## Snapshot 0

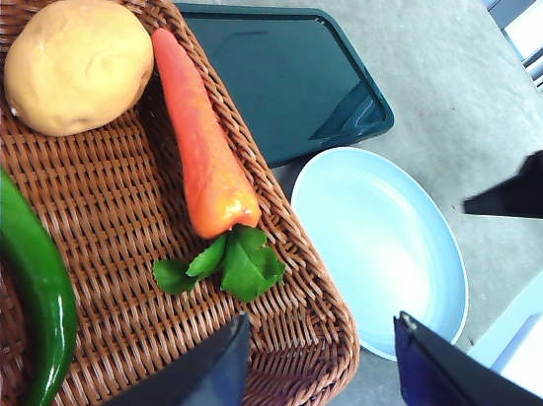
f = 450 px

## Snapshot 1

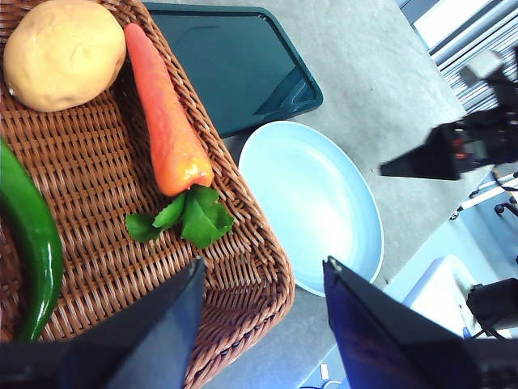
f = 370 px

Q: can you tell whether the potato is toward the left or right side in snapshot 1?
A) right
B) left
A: B
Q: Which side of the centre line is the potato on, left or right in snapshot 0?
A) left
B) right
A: A
